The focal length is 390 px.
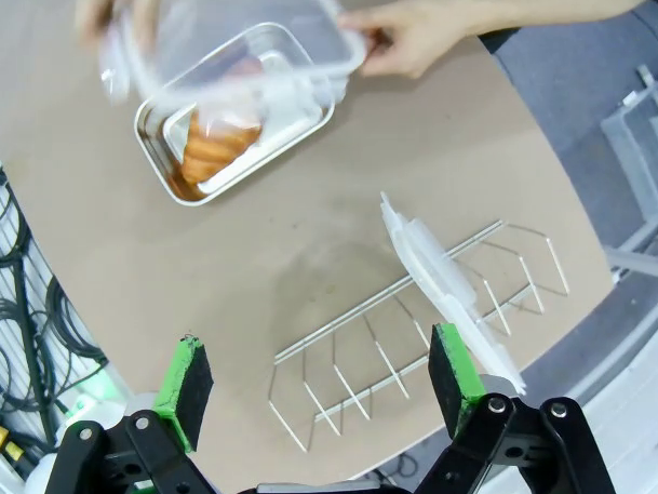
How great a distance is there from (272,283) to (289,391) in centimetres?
13.0

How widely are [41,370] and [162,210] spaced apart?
464mm

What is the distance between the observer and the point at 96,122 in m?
0.407

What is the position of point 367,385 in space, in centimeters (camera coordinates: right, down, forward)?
(4.5, 16.0, 43.5)

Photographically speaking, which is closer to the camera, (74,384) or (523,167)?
(523,167)

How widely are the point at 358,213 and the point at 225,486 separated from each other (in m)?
0.399

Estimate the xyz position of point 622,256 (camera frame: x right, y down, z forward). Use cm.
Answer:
(73.4, 2.0, 79.0)

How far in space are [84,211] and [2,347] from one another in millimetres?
453

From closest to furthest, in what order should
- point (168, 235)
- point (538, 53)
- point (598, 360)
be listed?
point (168, 235) < point (538, 53) < point (598, 360)

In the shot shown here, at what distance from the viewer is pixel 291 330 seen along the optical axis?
16.91 inches

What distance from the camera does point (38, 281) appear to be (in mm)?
561

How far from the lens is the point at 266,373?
43.4 cm

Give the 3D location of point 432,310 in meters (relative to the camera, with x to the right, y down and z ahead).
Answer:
(0.116, 0.071, 0.427)

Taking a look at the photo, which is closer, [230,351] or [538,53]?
[230,351]

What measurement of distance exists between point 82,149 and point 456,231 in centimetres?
45.7

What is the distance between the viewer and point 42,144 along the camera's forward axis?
0.408 meters

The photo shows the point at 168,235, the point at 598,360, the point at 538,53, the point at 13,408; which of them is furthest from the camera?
the point at 598,360

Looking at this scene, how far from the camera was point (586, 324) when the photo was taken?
1.342 meters

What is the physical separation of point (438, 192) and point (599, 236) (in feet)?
4.299

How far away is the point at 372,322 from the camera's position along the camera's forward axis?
0.428 metres

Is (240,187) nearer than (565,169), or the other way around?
(240,187)

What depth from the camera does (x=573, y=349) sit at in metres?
1.350

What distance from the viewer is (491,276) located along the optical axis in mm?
425
